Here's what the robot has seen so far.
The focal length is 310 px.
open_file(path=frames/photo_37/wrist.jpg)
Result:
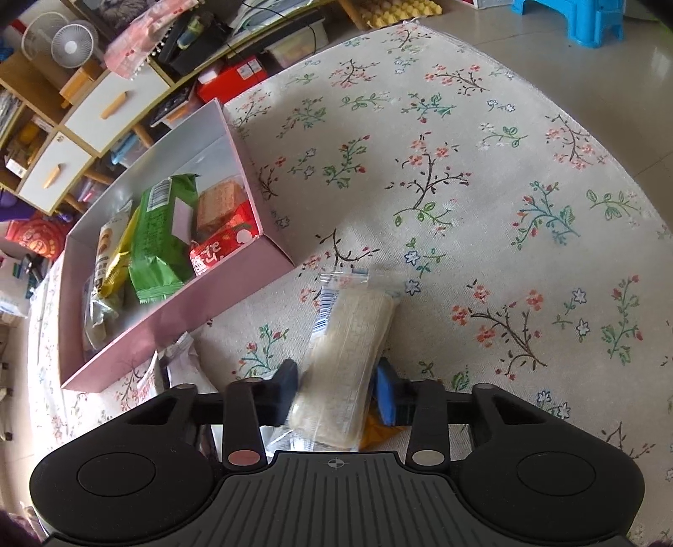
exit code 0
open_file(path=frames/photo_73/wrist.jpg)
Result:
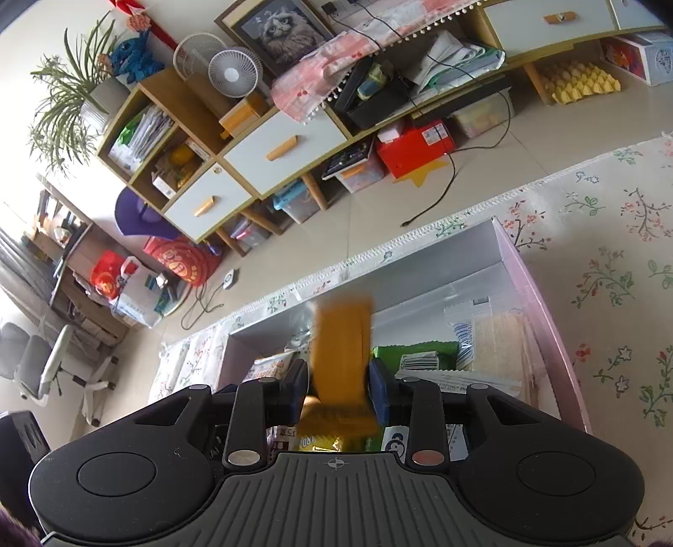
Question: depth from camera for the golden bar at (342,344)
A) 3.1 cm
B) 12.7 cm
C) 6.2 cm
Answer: B)

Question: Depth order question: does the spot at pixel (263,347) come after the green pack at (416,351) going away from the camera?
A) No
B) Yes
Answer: B)

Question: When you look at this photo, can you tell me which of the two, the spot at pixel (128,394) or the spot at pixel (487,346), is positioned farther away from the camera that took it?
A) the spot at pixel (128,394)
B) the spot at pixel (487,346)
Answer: A)

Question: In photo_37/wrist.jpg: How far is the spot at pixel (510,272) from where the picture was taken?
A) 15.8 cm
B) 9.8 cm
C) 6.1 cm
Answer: A)

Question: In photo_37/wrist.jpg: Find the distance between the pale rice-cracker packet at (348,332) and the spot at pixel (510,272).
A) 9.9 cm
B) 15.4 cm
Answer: A)

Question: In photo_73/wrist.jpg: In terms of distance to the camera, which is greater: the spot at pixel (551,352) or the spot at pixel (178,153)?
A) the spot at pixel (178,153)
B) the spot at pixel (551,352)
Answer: A)

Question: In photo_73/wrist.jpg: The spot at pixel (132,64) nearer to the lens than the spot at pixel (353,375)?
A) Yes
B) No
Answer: B)

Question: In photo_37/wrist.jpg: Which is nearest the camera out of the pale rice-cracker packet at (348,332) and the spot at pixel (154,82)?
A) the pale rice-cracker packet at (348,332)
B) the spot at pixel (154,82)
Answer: A)

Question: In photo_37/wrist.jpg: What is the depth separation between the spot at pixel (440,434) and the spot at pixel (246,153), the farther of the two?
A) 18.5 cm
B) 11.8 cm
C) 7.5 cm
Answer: A)

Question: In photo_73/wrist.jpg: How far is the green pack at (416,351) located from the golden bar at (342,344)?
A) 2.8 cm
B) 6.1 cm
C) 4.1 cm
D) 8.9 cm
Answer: B)

